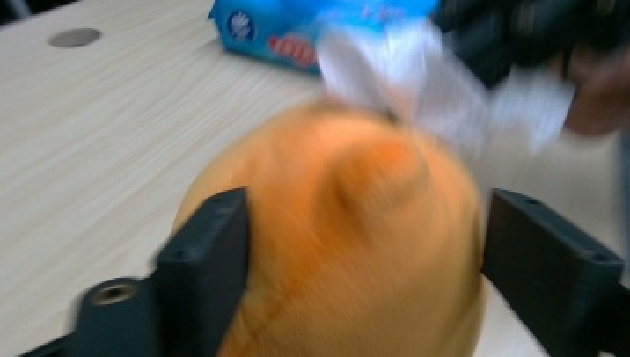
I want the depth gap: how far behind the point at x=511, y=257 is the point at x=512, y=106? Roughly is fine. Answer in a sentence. From the viewpoint, the point at x=512, y=106 is farther than the point at x=511, y=257 by approximately 4cm.
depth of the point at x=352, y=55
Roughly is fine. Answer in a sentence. Measured from the camera, the point at x=352, y=55 is 12cm away.
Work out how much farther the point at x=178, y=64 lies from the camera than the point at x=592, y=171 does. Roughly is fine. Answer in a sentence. Compared with the point at x=592, y=171, the point at x=178, y=64 is farther from the lens by 11cm.
